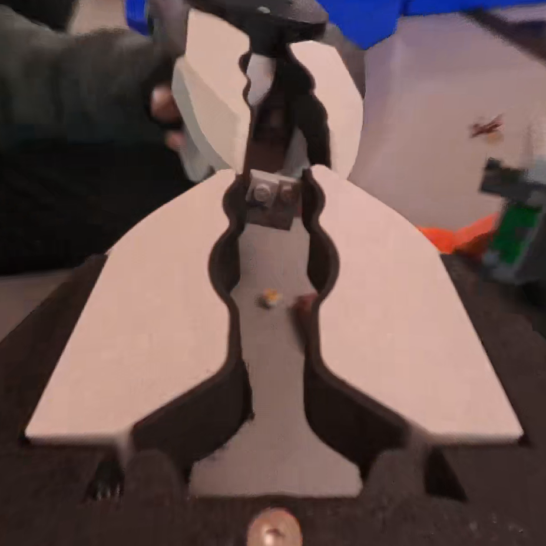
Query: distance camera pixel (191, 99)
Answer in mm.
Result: Somewhere near 158 mm.
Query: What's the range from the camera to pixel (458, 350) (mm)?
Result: 77 mm from the camera.
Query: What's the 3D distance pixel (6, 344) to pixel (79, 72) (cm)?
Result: About 29.7 cm, straight-line.
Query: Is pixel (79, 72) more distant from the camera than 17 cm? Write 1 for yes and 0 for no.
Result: 1
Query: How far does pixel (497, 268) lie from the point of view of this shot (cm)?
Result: 27.9 cm from the camera.
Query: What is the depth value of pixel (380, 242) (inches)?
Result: Pixel (380, 242) sits about 3.9 in away.
